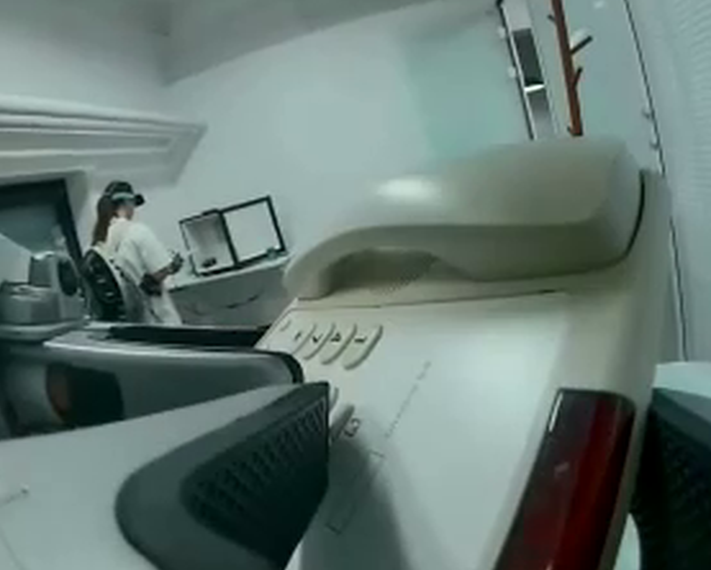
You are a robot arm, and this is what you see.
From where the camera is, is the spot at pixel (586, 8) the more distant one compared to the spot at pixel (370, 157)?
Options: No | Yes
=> No
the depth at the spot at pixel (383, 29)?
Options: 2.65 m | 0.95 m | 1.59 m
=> 2.65 m
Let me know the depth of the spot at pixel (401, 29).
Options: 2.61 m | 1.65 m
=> 2.61 m
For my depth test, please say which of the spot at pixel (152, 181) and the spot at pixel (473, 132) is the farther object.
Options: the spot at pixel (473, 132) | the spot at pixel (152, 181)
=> the spot at pixel (152, 181)
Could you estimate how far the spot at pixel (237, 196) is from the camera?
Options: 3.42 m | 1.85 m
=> 3.42 m
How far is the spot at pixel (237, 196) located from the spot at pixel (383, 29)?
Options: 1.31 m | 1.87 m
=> 1.87 m
